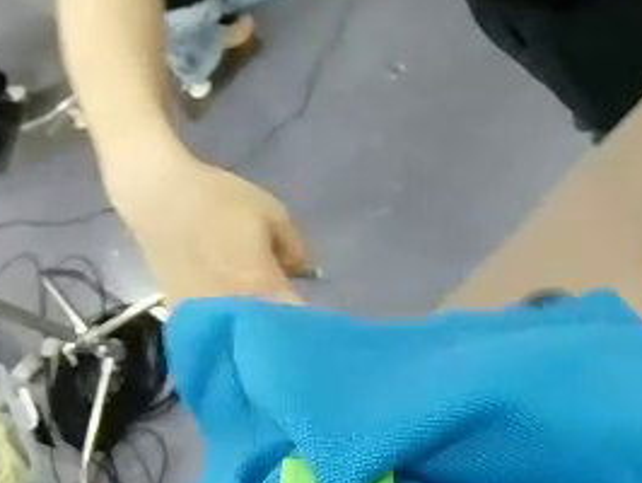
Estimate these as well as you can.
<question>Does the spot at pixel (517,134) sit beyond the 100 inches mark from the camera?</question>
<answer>no</answer>
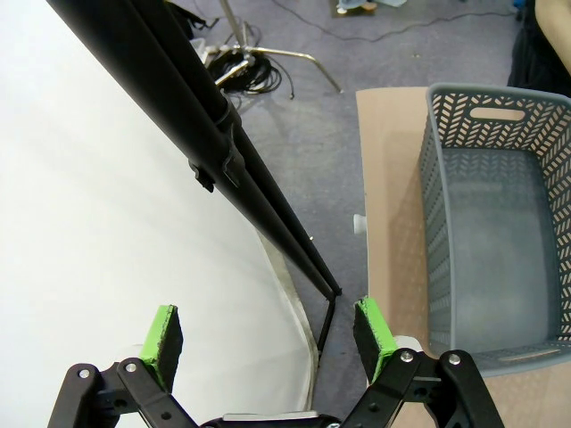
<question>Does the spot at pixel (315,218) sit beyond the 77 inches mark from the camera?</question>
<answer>no</answer>
